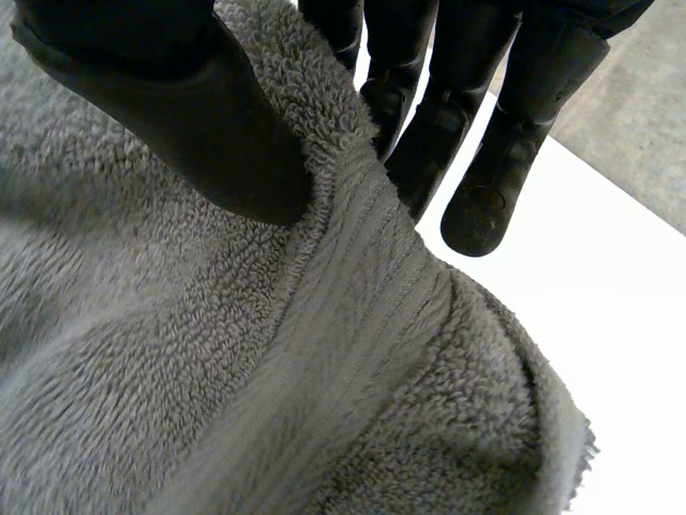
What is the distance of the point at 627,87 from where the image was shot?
56.7 centimetres

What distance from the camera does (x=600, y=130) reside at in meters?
0.601

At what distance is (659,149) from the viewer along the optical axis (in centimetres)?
55.5

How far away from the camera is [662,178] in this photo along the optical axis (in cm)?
55.9

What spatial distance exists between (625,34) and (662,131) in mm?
138

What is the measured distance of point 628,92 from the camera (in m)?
0.567

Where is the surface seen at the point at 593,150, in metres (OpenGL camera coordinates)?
(0.372, 0.151, -0.613)

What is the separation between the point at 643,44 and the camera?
54.6 cm

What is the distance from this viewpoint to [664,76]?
53.7 centimetres

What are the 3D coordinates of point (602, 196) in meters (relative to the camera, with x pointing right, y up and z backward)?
(0.351, 0.076, -0.557)

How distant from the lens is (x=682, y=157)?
0.539 meters

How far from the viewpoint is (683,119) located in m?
0.531

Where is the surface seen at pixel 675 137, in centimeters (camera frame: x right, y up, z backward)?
(43.5, 15.0, -54.0)
